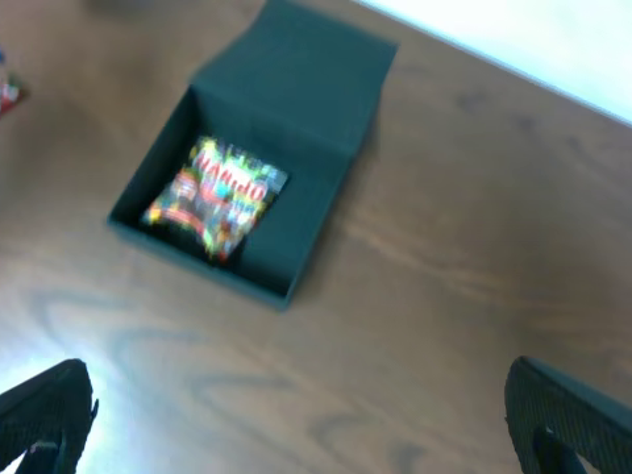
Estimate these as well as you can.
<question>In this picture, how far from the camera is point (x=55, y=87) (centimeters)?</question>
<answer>51.4 centimeters</answer>
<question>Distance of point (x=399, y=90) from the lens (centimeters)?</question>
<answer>59.9 centimeters</answer>
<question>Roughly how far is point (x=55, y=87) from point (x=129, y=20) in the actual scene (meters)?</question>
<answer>0.137 meters</answer>
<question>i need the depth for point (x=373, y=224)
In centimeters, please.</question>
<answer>53.5 centimeters</answer>
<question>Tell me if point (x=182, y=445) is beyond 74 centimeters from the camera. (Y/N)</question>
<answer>N</answer>
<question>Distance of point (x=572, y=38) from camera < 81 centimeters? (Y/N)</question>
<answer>Y</answer>
